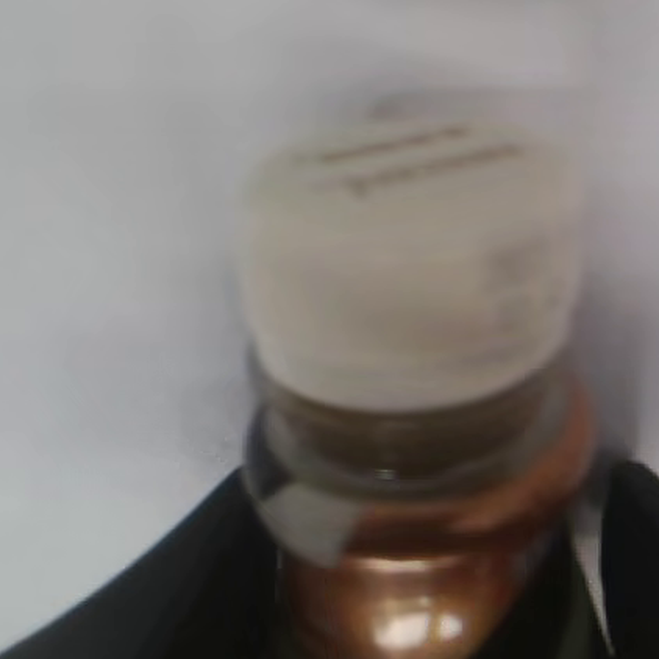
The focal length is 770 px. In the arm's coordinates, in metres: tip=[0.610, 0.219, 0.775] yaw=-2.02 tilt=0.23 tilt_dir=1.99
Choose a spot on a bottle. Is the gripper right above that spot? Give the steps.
Bottle: pixel (411, 562)
Going straight down, the gripper lands at: (447, 487)
Error right in the picture ≈ 0.000 m
Error up in the picture ≈ 0.025 m (measured parallel to the ground, though from here the point appears below the landing spot)
Picture right, in the arm's axes = (cos(yaw), sin(yaw)) = (cos(-2.02), sin(-2.02)) = (-0.434, -0.901)
Picture up, in the arm's axes = (-sin(yaw), cos(yaw)) = (0.901, -0.434)
Move = error right × picture right + error up × picture up = 0.000 × (-0.434, -0.901) + 0.025 × (0.901, -0.434) = (0.023, -0.011) m
Goal = tip + move = (0.610, 0.219) + (0.023, -0.011) = (0.633, 0.208) m
Length of the move = √(0.023² + (-0.011)²) = 0.025 m
Lined up (within 0.02 m)? 0.025 ≥ 0.02, so no
